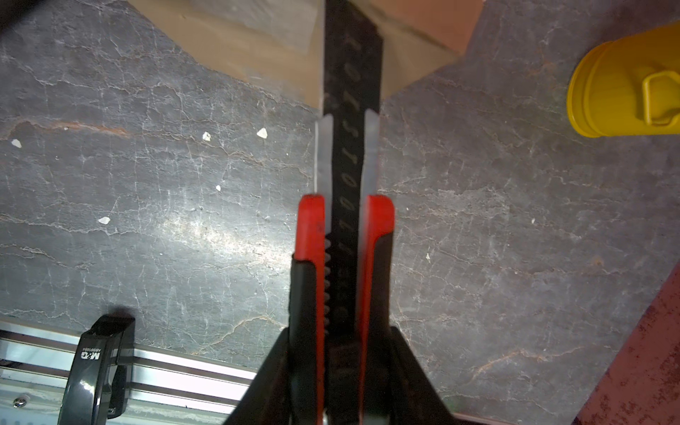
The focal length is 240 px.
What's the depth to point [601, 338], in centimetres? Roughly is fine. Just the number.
36

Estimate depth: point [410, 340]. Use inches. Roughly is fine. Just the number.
12

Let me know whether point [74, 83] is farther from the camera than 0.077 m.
yes

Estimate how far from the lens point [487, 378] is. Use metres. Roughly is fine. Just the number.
0.34

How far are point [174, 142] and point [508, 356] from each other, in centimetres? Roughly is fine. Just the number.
47

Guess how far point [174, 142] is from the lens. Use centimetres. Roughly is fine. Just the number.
21

